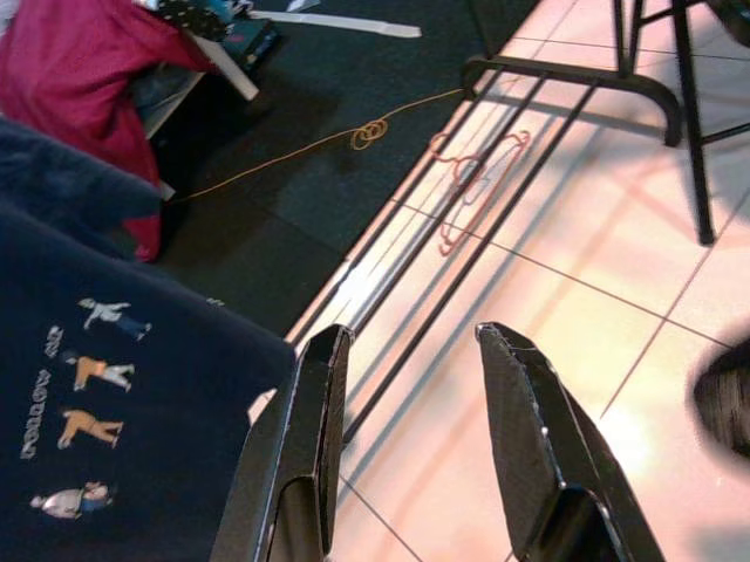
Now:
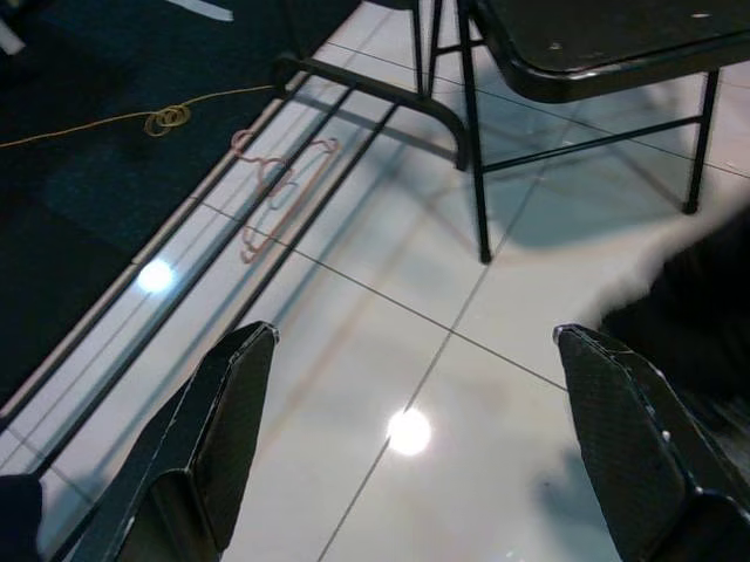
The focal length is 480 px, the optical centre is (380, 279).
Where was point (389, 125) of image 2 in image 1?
[585, 110]
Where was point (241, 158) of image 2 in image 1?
[438, 159]
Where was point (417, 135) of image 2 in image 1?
[618, 115]
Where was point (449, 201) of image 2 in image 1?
[658, 181]
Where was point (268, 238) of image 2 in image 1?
[464, 232]
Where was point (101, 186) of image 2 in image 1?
[319, 197]
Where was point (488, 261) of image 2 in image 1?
[710, 243]
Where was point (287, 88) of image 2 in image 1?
[476, 89]
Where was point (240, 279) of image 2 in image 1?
[439, 271]
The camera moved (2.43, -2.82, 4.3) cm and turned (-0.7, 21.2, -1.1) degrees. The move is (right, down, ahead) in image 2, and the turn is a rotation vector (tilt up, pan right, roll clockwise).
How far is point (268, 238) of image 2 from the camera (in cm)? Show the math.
Match in image 1: (464, 232)
Lens distortion: small
Corrected for the turn = (464, 232) rotated by (0.7, -21.2, 1.1) degrees = (285, 226)
Parallax in x = 285 − 268 = 17 px
Pixels from centre = 285 − 380 = -95 px
Depth = (focal length × move right − pixels from centre × move ahead) ÷ parallax = (480 × 2.43 − (-95) × 4.3) ÷ 17 = (1166.4 − (-408.5)) ÷ 17 = 1574.9 ÷ 17 = 92.6 cm
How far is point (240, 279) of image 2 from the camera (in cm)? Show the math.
Match in image 1: (439, 271)
Lens distortion: small
Corrected for the turn = (439, 271) rotated by (0.7, -21.2, 1.1) degrees = (259, 264)
Parallax in x = 259 − 240 = 19 px
Pixels from centre = 259 − 380 = -121 px
Depth = (focal length × move right − pixels from centre × move ahead) ÷ parallax = (480 × 2.43 − (-121) × 4.3) ÷ 19 = (1166.4 − (-520.3)) ÷ 19 = 1686.7 ÷ 19 = 88.8 cm
